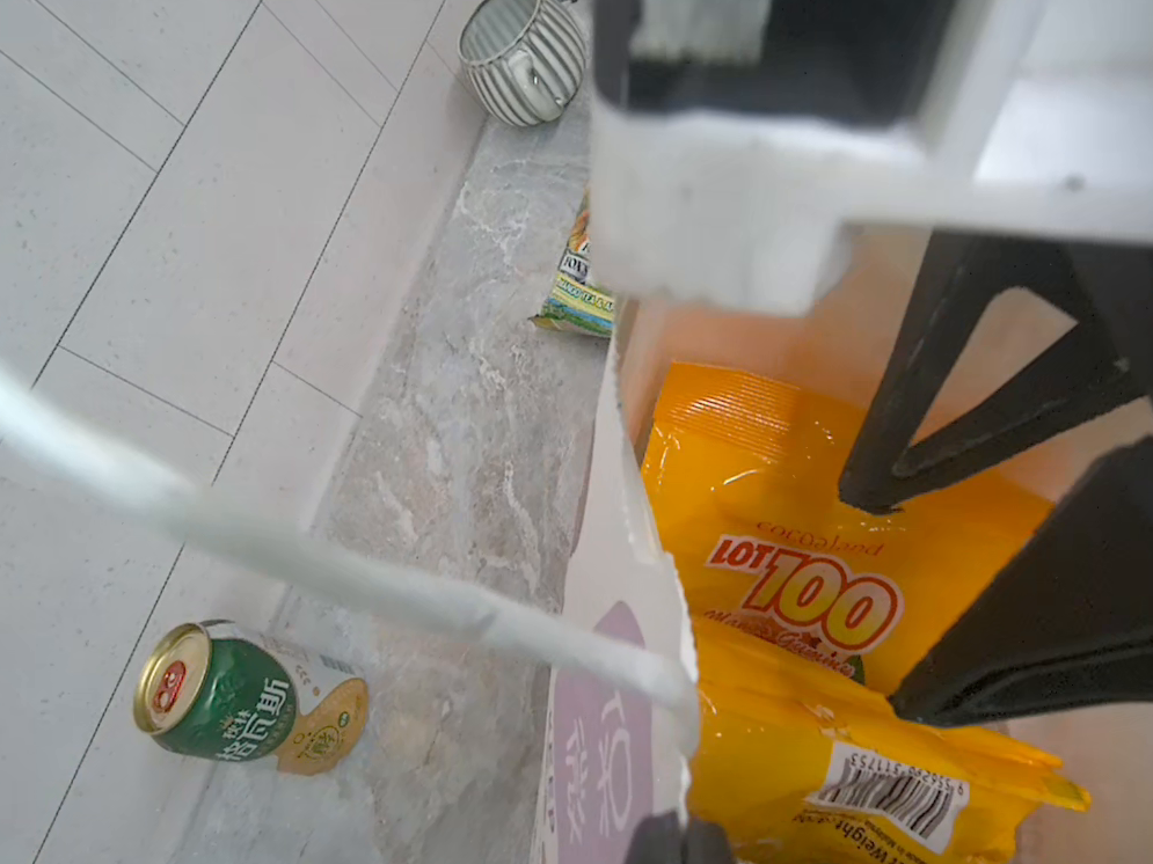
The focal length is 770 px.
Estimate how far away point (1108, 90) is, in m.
0.064
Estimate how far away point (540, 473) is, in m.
0.515
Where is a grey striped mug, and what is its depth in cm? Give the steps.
Position in the image: (522, 43)
Endpoints: (476, 9), (569, 102)
Span in pixels = sqrt((569 - 476)**2 + (102 - 9)**2) = 132 px
Real span ~ 11.8 cm
Distance from the camera = focal length * real span / span in pixels = 770 * 11.8 / 132 = 68.8 cm
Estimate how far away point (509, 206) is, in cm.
65.9
